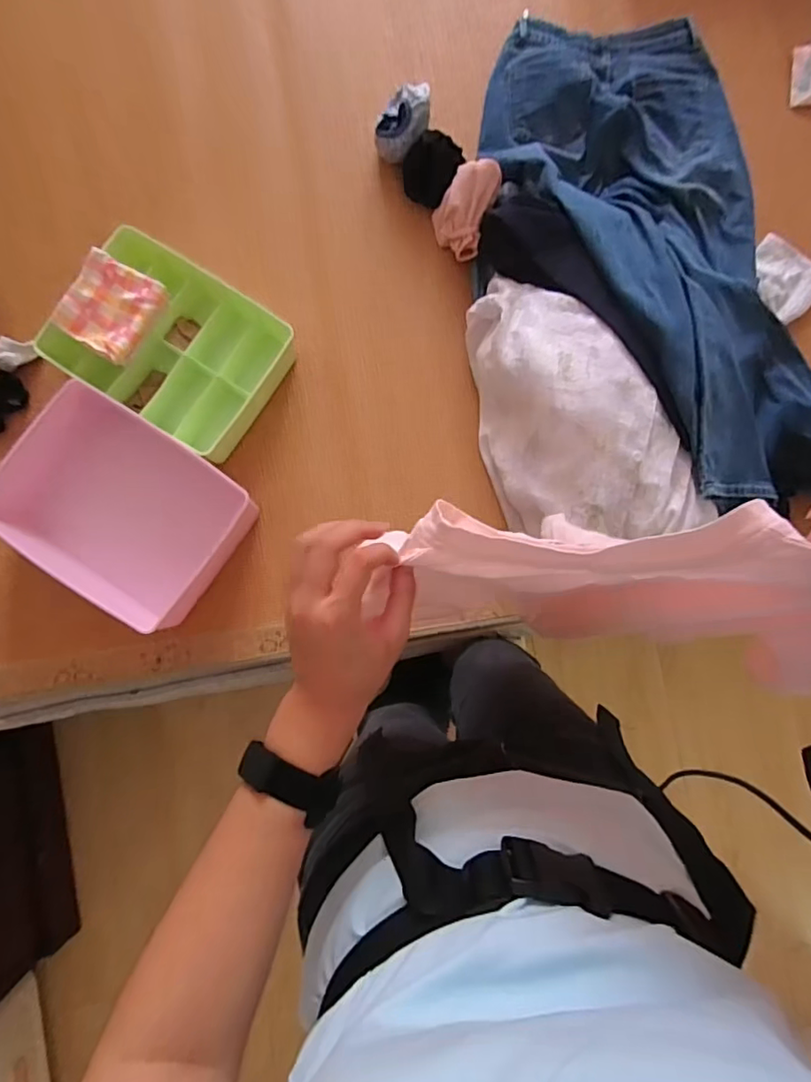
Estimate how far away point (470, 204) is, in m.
0.817
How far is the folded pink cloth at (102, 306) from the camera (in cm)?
79.7
